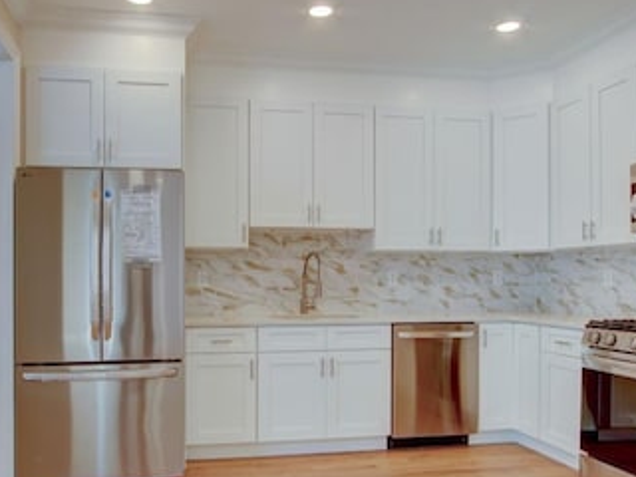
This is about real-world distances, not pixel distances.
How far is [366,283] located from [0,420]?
267cm

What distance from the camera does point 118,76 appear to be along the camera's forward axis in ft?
11.7

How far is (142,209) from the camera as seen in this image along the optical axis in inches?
133

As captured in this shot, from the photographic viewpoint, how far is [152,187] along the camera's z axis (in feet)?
11.2

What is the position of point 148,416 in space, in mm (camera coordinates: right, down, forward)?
(-955, 998, 3366)

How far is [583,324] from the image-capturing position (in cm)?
380

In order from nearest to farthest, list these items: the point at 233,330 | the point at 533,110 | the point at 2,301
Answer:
the point at 2,301 < the point at 233,330 < the point at 533,110

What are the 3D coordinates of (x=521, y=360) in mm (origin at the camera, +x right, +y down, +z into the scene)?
(1330, 819, 4277)

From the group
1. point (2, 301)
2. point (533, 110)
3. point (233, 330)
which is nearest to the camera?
point (2, 301)

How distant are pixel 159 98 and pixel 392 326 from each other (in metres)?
2.05

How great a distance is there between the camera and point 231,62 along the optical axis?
4.25m

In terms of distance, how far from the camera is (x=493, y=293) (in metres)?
4.97

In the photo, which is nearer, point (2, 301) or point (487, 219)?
point (2, 301)

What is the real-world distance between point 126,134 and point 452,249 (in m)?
2.37

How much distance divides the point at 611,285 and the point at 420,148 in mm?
1539

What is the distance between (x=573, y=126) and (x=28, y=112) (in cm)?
336

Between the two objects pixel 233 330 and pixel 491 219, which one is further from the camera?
pixel 491 219

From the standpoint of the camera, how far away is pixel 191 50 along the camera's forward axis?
4092 millimetres

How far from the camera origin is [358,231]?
4.61 metres

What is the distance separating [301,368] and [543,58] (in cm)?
266

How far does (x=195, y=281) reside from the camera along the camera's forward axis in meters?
4.39

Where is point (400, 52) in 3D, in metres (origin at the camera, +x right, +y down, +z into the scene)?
(0.52, -1.22, 4.32)
